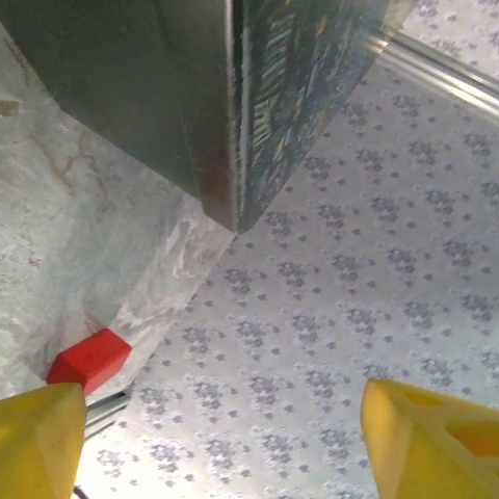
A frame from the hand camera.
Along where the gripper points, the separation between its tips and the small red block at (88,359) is 7 inches.
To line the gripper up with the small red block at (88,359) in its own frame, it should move 4 inches left and 5 inches down.
